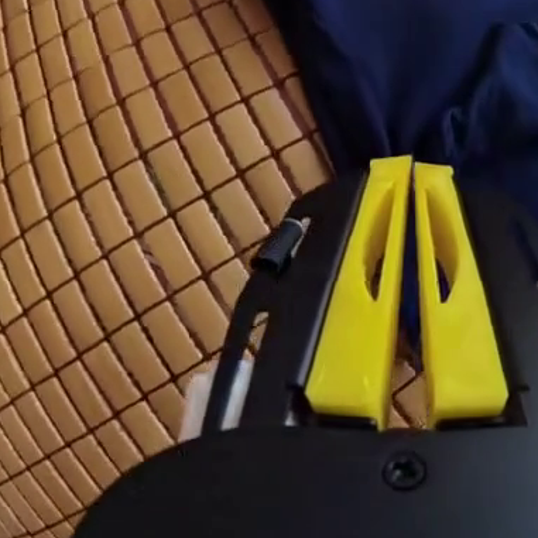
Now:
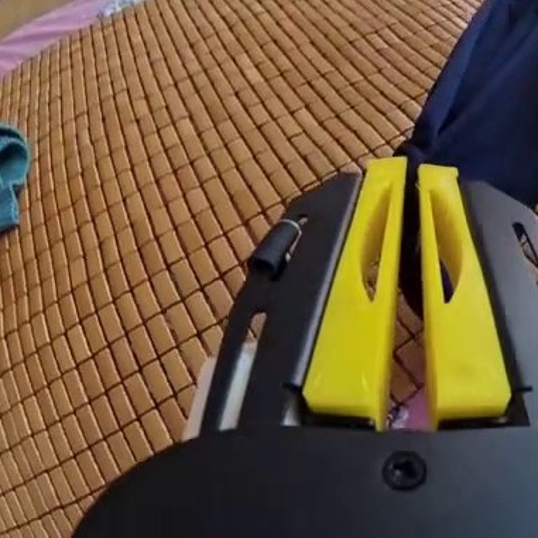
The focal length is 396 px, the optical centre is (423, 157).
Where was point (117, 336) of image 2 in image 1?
[62, 280]
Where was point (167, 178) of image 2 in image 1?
out of view
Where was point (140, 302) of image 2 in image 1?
[95, 218]
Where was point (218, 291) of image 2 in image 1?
[235, 199]
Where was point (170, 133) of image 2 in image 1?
out of view
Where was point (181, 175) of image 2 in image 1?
out of view
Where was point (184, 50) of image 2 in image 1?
out of view
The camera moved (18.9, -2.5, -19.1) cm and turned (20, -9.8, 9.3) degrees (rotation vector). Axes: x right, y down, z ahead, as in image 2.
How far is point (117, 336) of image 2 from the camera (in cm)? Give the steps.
In image 1: (62, 280)
Lens distortion: too large to triangulate
Depth by eye ~ 40.5 cm
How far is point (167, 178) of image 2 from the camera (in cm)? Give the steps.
In image 1: out of view, so can't triangulate
Depth by eye ~ 56.2 cm
